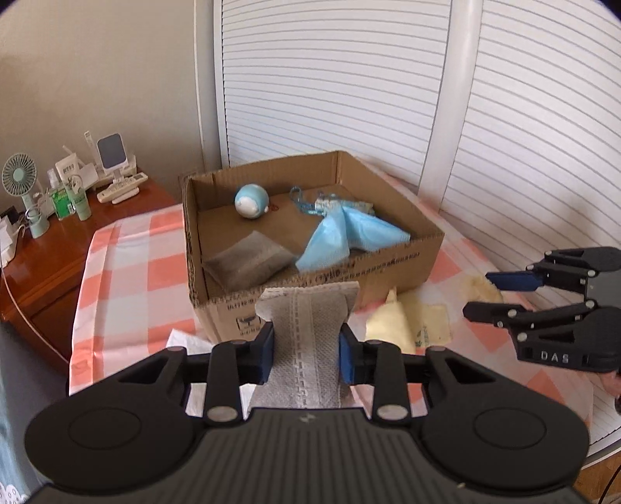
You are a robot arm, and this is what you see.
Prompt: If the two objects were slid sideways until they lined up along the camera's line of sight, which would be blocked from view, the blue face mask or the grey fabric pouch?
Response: the blue face mask

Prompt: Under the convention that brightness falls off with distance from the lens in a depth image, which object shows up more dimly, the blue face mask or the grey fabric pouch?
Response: the blue face mask

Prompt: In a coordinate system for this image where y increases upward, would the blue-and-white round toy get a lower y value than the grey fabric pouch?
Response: no

